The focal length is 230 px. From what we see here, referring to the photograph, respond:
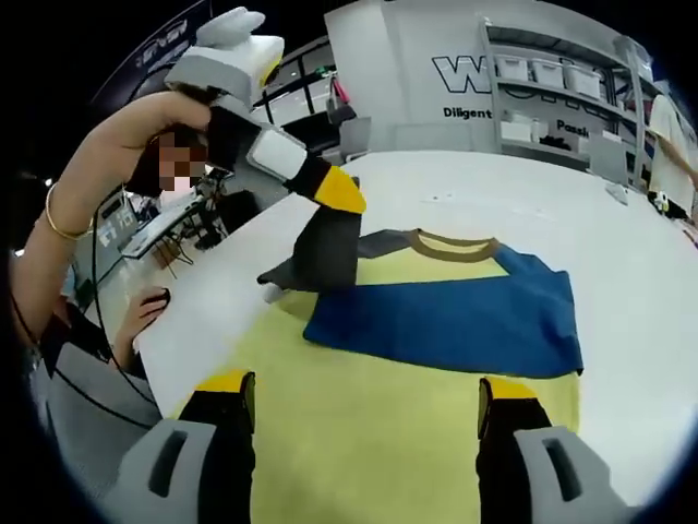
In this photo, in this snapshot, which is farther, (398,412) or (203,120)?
(398,412)

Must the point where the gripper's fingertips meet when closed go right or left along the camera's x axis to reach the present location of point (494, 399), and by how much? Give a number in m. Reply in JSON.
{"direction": "right", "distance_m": 0.046}

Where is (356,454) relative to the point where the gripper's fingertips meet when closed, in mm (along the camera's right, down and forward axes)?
(-15, 82, 8)

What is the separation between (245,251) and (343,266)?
35.4 cm

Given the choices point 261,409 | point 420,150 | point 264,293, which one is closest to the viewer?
point 261,409

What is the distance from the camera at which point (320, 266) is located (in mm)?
176

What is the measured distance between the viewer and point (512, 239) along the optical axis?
299mm

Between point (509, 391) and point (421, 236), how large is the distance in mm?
290

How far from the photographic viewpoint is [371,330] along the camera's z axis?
22.7cm

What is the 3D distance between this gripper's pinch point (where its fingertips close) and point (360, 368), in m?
0.08

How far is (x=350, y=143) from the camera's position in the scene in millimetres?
2049

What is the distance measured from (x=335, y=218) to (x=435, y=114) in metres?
2.63

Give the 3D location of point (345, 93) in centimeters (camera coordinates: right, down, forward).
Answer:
(-18.2, -200.5, 199.1)

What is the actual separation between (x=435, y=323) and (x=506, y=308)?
8.0cm

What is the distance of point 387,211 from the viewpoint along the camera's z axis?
1.458ft

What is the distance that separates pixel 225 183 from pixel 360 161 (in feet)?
7.67

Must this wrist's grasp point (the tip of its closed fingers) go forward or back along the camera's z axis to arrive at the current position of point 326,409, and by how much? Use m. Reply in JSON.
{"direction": "forward", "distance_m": 0.043}

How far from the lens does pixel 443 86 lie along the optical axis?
1.75m

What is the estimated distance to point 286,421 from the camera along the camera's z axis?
0.16 m

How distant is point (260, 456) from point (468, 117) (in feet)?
9.18

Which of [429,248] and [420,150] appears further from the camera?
[420,150]

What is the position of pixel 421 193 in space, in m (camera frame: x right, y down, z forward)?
(0.137, -0.181, 0.492)

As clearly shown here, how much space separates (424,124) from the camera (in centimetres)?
93.4

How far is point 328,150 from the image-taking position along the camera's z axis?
2.22m

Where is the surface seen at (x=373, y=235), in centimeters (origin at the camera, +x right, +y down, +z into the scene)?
(2.0, -6.2, 37.2)

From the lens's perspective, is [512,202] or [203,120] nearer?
[203,120]

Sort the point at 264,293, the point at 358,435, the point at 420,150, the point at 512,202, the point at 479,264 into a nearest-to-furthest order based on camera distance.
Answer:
the point at 358,435, the point at 479,264, the point at 264,293, the point at 512,202, the point at 420,150
